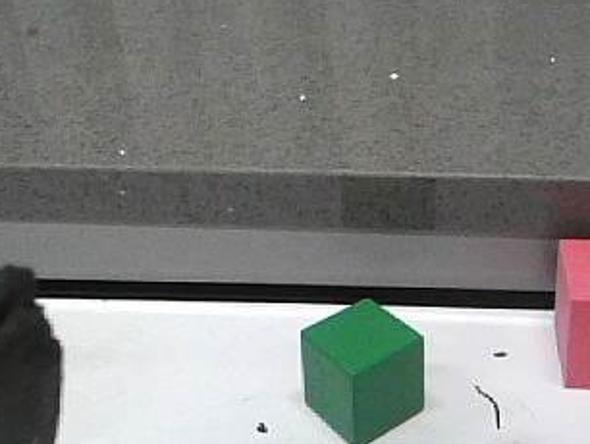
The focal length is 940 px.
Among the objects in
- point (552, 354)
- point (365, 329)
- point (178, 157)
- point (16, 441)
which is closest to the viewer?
point (16, 441)

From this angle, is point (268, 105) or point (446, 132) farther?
point (268, 105)

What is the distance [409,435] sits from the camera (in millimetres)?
510

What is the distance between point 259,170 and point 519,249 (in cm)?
16.6

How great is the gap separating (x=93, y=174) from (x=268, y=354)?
15.3 cm

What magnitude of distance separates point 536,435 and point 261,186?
213 mm

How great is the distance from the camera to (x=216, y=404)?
0.542m

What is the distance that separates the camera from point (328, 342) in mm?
501

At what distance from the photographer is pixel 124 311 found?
0.621 meters

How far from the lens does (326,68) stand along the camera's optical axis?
71.0 cm

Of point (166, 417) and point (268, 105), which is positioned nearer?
point (166, 417)

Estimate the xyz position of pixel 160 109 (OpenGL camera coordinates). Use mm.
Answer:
(-92, 78, -659)

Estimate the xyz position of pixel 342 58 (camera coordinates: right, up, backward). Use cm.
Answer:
(3.6, 12.6, -72.4)

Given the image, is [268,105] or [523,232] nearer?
[523,232]

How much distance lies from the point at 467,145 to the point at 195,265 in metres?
0.190

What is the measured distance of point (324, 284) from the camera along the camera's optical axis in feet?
2.011

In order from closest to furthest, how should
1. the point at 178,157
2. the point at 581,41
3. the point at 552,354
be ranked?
the point at 552,354
the point at 178,157
the point at 581,41

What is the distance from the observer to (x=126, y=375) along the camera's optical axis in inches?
22.36

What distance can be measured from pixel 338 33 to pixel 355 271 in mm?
256

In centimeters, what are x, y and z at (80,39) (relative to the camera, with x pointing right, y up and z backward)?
(-17.7, 15.1, -79.2)

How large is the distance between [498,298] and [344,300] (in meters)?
0.099

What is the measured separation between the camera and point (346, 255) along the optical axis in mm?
597

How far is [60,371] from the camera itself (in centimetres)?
10.5
